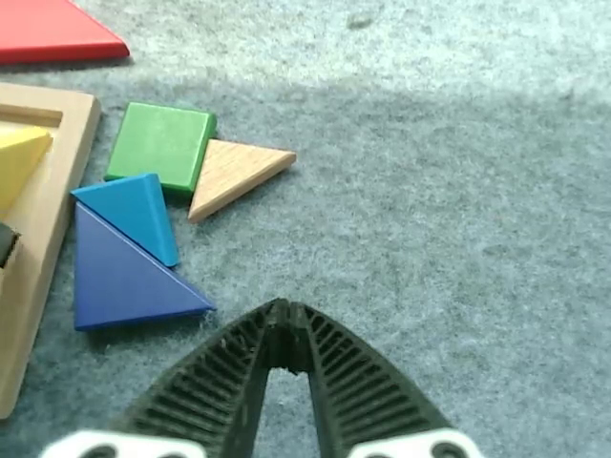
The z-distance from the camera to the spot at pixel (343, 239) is 0.169 m.
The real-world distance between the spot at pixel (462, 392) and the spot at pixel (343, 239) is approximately 0.070 m.
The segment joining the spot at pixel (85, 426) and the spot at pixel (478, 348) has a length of 0.139 m.
